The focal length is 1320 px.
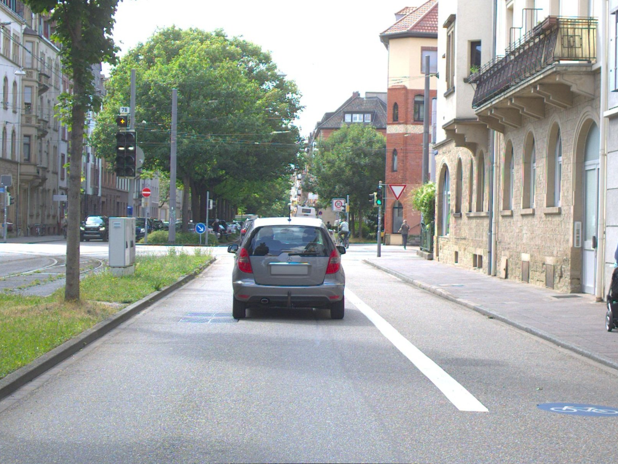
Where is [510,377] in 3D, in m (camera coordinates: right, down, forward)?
(2.00, 1.43, 13.18)

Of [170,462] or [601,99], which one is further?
[601,99]

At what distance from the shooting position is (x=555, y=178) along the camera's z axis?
101 feet

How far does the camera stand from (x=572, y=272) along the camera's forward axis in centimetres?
2880

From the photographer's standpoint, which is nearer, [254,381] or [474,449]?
[474,449]

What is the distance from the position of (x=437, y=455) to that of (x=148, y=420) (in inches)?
92.9

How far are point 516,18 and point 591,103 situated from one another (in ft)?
32.2

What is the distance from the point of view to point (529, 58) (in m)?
30.3

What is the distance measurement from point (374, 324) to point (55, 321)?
485 centimetres

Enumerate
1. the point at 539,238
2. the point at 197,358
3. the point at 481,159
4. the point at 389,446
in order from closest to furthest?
1. the point at 389,446
2. the point at 197,358
3. the point at 539,238
4. the point at 481,159

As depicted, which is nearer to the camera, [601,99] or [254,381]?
[254,381]

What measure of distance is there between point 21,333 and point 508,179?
23673mm

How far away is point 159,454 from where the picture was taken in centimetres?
843

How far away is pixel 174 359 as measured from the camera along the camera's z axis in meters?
14.2

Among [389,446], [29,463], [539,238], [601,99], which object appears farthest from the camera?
[539,238]

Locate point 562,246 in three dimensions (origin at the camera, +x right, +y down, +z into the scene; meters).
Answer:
(5.70, 0.33, 29.69)

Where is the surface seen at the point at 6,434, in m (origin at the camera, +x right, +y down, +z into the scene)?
(-2.08, 1.39, 9.14)

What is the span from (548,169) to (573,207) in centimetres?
295

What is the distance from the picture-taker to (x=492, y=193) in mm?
41591

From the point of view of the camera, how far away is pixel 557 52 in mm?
27167

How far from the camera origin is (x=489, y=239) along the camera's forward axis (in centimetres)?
4088

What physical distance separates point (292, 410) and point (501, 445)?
2.01m

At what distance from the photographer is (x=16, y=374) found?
11934 mm
